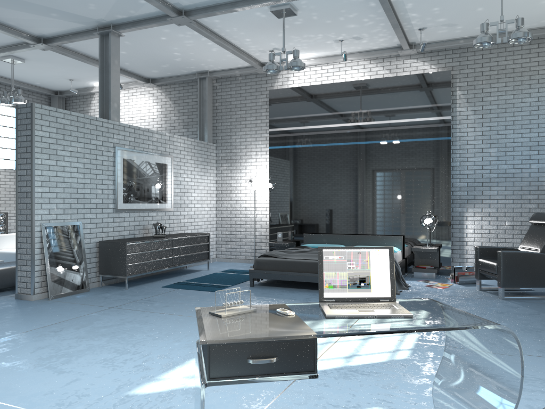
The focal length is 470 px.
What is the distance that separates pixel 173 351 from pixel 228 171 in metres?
6.34

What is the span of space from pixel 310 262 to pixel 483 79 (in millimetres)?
4413

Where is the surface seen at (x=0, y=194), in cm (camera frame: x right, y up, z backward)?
(-605, 23, -1049)

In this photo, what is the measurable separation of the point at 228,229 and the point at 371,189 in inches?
124

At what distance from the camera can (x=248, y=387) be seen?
314 centimetres

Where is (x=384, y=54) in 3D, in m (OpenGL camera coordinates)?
(1.99, 2.67, -8.39)

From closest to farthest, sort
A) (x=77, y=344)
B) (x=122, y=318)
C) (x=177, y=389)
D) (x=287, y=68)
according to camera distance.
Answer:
(x=177, y=389)
(x=77, y=344)
(x=122, y=318)
(x=287, y=68)

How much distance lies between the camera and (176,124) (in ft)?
34.4

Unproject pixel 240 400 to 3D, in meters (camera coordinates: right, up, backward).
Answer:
(-0.20, -1.22, -2.94)

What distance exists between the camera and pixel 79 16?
275 inches

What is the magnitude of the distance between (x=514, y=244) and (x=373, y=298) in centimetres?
648

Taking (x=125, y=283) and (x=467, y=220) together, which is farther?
(x=467, y=220)

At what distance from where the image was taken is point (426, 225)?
7.87 m

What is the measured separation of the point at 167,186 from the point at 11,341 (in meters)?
4.57

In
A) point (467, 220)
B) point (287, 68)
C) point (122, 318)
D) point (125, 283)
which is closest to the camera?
point (122, 318)

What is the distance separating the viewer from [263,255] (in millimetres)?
7137

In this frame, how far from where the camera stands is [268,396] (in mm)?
2992

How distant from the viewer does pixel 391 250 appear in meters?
2.36

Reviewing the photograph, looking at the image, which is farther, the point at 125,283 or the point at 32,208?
the point at 125,283

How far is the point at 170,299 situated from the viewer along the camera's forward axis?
6077 mm

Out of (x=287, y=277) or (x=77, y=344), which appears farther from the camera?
(x=287, y=277)

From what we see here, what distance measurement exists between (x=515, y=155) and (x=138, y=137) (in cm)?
622

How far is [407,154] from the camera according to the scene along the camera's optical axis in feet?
27.3
